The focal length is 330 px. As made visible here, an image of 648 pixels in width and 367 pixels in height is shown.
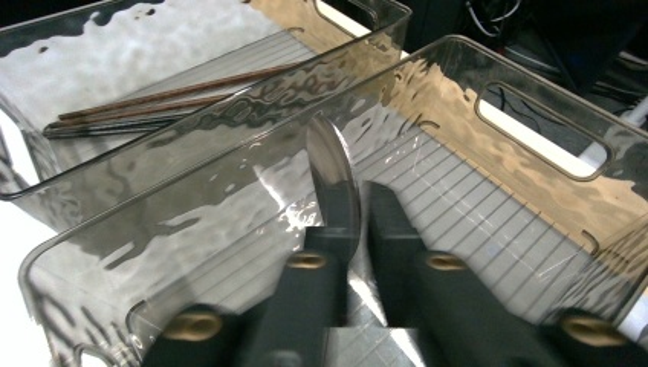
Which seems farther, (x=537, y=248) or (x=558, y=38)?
(x=558, y=38)

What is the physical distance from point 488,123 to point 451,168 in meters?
0.040

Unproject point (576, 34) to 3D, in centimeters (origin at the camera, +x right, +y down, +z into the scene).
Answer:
(92.7, -54.6, 120.6)

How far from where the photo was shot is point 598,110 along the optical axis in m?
0.178

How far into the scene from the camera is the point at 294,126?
0.586 feet

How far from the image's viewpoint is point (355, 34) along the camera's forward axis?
292 millimetres

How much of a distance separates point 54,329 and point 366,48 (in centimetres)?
21.5

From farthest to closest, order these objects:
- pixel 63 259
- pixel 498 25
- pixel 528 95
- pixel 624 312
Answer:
pixel 498 25, pixel 528 95, pixel 63 259, pixel 624 312

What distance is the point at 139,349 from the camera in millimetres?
171

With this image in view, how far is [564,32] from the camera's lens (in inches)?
50.24

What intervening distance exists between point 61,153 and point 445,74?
296 millimetres

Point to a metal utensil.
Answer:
(333, 176)

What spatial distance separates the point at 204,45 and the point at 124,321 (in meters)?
0.245

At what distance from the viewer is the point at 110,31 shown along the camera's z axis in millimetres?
257

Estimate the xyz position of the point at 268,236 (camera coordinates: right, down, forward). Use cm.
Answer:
(-3.6, 3.4, 21.4)

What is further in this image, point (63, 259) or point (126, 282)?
point (126, 282)

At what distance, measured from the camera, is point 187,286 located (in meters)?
0.195

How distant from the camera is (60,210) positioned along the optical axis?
158 mm
